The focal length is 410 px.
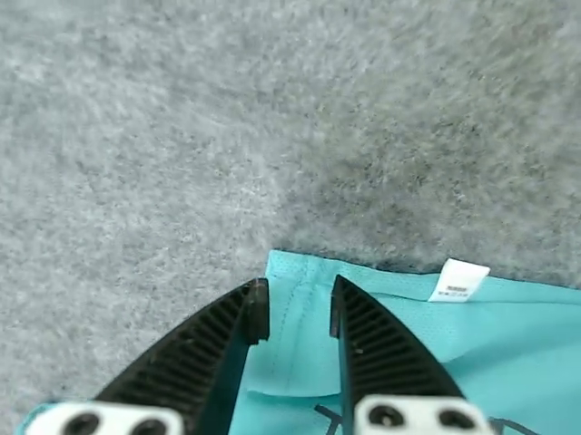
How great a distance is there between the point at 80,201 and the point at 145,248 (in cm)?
2.7

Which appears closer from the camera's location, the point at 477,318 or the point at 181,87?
the point at 181,87

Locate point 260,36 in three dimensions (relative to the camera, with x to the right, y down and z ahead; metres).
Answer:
(-0.006, -0.050, 0.118)

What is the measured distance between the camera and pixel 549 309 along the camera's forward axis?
0.485ft

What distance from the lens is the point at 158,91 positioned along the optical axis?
124mm

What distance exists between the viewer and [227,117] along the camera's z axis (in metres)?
0.128

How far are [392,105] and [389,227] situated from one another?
41 millimetres

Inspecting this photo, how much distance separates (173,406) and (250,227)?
0.239ft

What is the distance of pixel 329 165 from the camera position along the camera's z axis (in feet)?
0.439

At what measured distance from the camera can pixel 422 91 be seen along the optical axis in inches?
4.88

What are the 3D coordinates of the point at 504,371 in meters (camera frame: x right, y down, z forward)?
(0.080, 0.057, 0.149)

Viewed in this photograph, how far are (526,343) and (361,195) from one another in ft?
0.264

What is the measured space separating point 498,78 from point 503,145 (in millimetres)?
21

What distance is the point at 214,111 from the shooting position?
127 mm

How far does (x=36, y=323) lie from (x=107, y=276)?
0.038 m

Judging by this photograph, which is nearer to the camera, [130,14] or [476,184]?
[130,14]

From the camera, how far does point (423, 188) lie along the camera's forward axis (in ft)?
0.449

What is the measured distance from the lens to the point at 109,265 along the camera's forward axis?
0.492ft

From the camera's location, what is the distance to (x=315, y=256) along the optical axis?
146 mm

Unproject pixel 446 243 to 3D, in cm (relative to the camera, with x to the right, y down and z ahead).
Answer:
(5.8, 1.0, 14.6)
